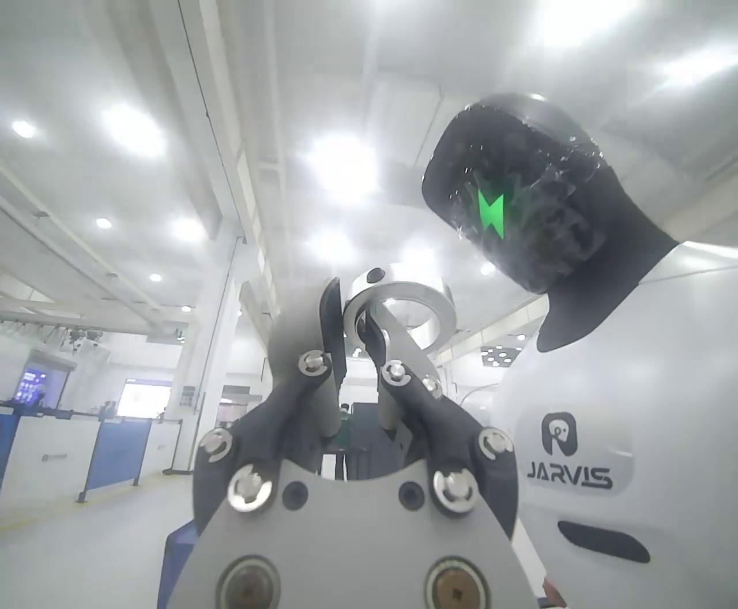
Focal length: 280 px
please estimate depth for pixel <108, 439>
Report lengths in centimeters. 370.6 centimeters
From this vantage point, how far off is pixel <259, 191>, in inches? 198.9 inches
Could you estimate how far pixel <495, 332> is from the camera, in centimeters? 754.8 centimeters
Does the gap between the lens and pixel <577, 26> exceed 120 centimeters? yes
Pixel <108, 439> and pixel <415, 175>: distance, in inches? 254.4 inches
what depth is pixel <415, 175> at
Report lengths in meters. 5.043 meters
